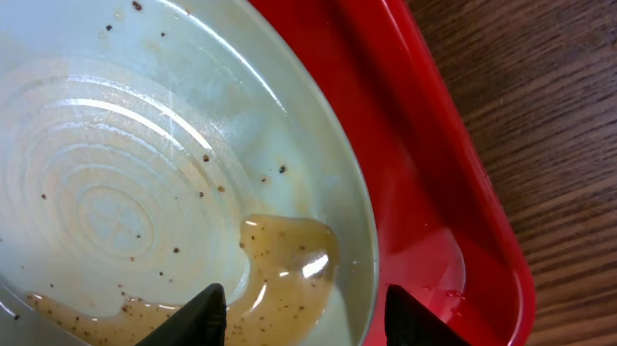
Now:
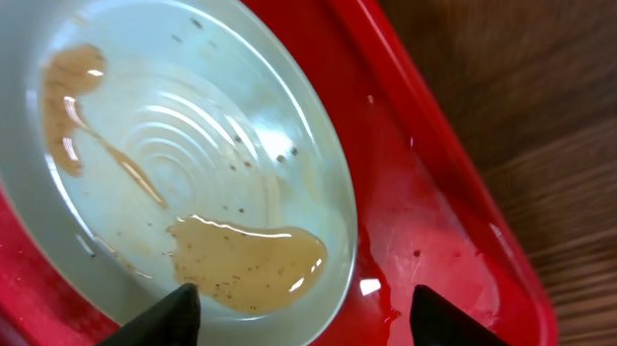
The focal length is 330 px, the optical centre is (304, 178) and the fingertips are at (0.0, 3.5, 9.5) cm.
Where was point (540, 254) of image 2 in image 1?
[514, 219]
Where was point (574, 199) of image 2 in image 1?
[554, 151]
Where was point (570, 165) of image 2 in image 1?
[553, 109]
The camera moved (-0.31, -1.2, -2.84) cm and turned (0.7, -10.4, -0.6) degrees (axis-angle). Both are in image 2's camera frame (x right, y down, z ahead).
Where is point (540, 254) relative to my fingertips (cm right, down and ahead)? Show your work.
Same point in image 1: (514, 219)
Lens distortion: small
Corrected for the turn = (514, 219) rotated by (-0.7, 10.4, 0.6) degrees = (610, 233)
Parallax in x = 610 − 540 = 70 px
Pixels from centre = 610 − 304 = 306 px
Depth = (focal length × move right − pixels from centre × move ahead) ÷ parallax = (330 × (-0.31) − 306 × (-2.84)) ÷ 70 = (-102.3 − (-869.04)) ÷ 70 = 766.74 ÷ 70 = 11.0 cm
Right of the camera = (x − centre x) × depth ÷ focal length = (540 − 304) × 11.0 ÷ 330 = 7.9 cm
Down from the camera = (y − centre y) × depth ÷ focal length = (254 − 178) × 11.0 ÷ 330 = 2.5 cm
From the fingertips = (right, down, depth) − fingertips = (7.9, 2.5, 11.0) − (0.0, 3.5, 9.5) = (7.9, -1.0, 1.5) cm
Between the fingers? no
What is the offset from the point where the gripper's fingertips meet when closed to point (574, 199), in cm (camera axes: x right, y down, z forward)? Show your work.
Same point in image 1: (554, 151)
Lens distortion: small
Corrected for the turn = (554, 151) rotated by (-0.7, 10.4, 0.6) degrees = (665, 154)
Parallax in x = 665 − 574 = 91 px
Pixels from centre = 665 − 304 = 361 px
Depth = (focal length × move right − pixels from centre × move ahead) ÷ parallax = (330 × (-0.31) − 361 × (-2.84)) ÷ 91 = (-102.3 − (-1025.24)) ÷ 91 = 922.94 ÷ 91 = 10.1 cm
Right of the camera ≈ 8.4 cm
Down from the camera ≈ 0.7 cm
From the fingertips = (right, down, depth) − fingertips = (8.4, 0.7, 10.1) − (0.0, 3.5, 9.5) = (8.4, -2.8, 0.6) cm
Between the fingers? no
